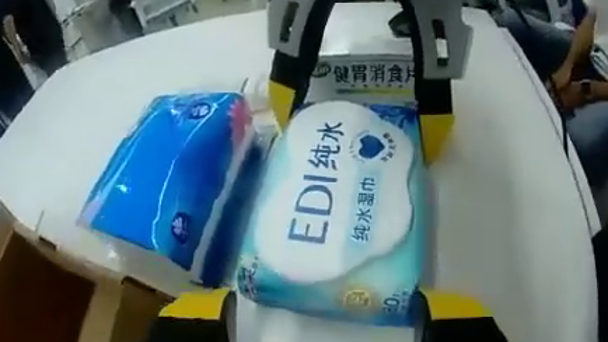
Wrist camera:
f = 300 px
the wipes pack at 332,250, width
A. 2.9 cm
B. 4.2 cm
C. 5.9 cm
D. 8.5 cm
D
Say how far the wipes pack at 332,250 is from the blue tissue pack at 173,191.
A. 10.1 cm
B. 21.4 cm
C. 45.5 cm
A
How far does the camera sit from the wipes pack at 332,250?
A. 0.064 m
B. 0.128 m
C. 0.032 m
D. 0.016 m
B
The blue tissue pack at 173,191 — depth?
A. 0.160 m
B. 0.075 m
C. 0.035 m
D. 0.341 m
A
